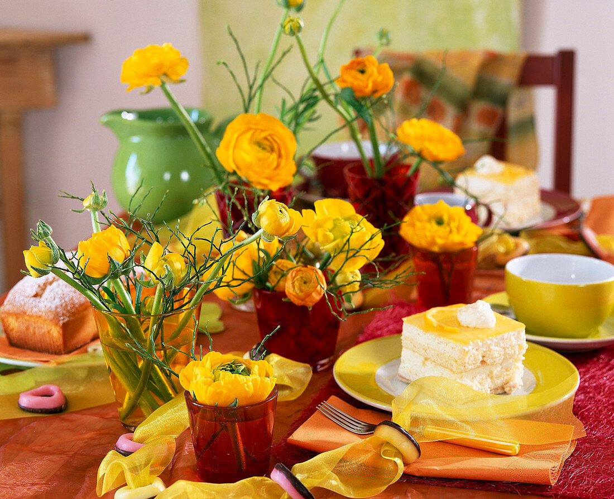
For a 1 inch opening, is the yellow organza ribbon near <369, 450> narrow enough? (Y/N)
N
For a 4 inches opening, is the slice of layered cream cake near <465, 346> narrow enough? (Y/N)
Y
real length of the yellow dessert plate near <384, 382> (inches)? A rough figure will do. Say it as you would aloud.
Eight inches
